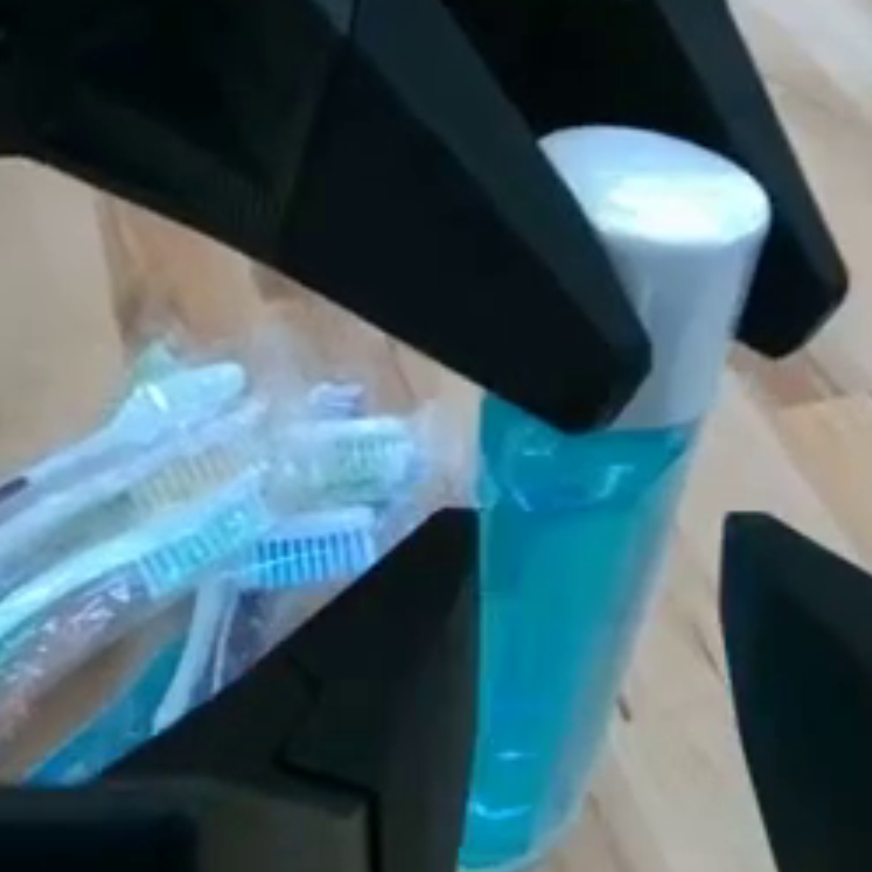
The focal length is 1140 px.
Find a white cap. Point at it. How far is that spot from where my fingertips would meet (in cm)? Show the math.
Where the fingertips would meet: pixel (606, 559), depth ~ 10.9 cm
White cap: pixel (677, 204), depth ~ 9.7 cm
Forward = object depth - fingertip depth = 9.7 - 10.9 = -1.2 cm
Right of the fingertips ~ 0.5 cm
Down from the fingertips ~ -3.2 cm
Straight-line distance = sqrt(forward**2 + right**2 + down**2) = sqrt((-1.2)**2 + 0.5**2 + (-3.2)**2) = 3.5 cm
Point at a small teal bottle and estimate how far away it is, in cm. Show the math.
Location: (576, 492)
Edge pixels: (477, 490), (667, 535)
Size in pixels = sqrt((667 - 477)**2 + (535 - 490)**2) = 195 px
Actual size ~ 2.0 cm
Depth = focal length * actual size / size in pixels = 1140 * 2.0 / 195 = 11.7 cm
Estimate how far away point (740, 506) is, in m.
0.319
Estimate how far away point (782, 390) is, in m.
0.353
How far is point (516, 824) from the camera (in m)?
0.133
